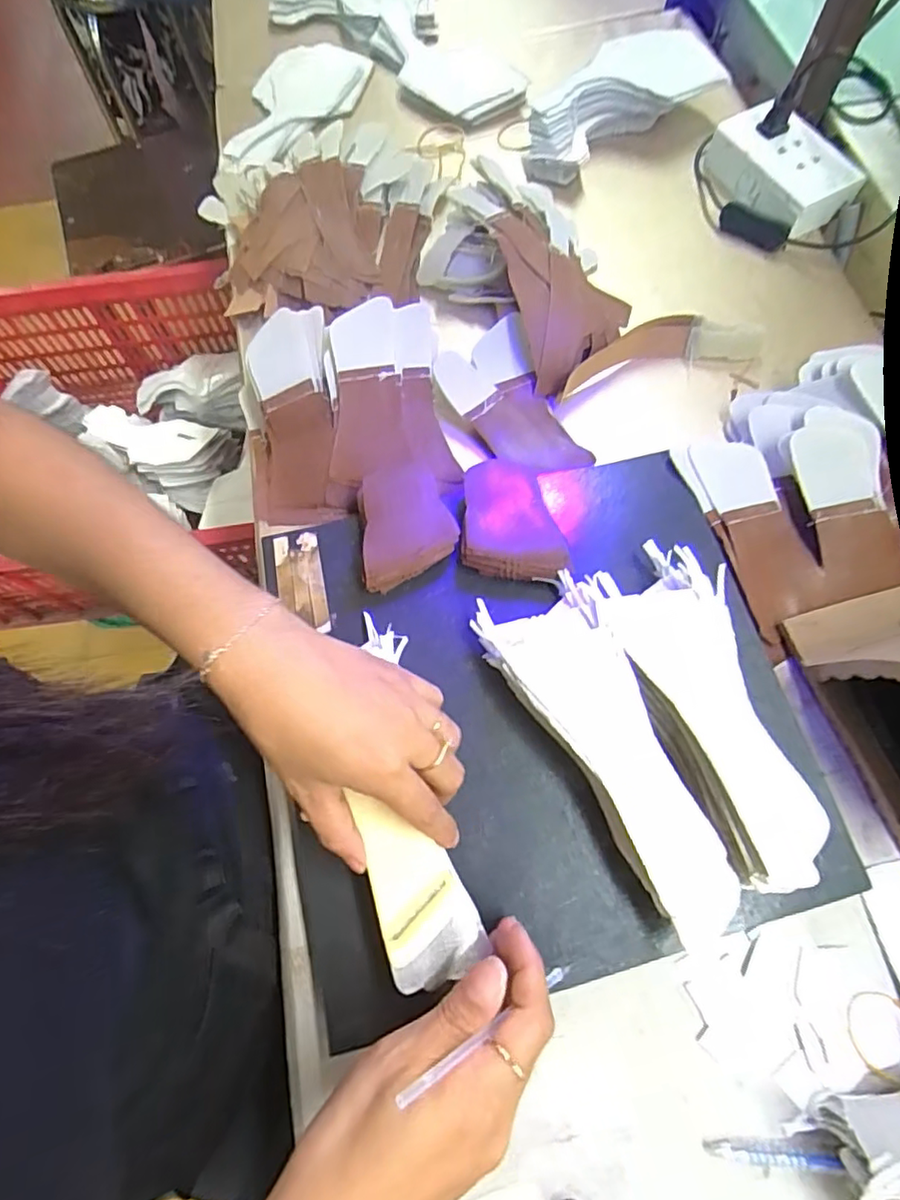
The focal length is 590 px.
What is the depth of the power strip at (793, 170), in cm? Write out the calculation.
Endpoints: (717, 125), (833, 217)
Physical span ≈ 13.4 cm
Apparent span = sqrt((833 - 717)^2 + (217 - 125)^2) = 148 px
Distance from the camera = focal length * physical span / apparent span = 590 * 13.4 / 148 = 53.4 cm
